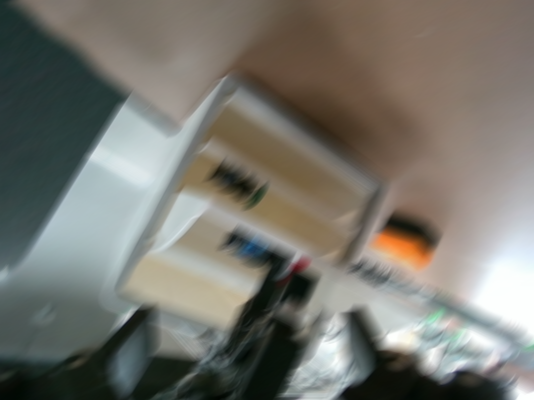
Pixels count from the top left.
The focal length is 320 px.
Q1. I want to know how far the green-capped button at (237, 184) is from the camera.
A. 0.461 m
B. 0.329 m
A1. A

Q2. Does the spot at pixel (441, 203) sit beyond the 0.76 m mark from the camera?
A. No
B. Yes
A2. A

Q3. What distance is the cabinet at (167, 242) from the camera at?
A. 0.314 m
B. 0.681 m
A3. A

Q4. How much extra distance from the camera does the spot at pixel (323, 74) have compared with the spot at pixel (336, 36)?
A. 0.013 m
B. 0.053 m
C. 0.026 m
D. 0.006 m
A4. B

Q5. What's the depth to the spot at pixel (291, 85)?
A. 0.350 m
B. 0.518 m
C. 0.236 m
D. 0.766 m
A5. A

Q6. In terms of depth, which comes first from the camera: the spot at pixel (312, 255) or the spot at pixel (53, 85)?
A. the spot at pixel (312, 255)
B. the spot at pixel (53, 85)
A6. A

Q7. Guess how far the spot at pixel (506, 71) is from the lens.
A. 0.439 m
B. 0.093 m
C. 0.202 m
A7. C

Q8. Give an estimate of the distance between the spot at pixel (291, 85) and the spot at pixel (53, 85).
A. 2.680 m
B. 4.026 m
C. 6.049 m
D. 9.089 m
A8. A

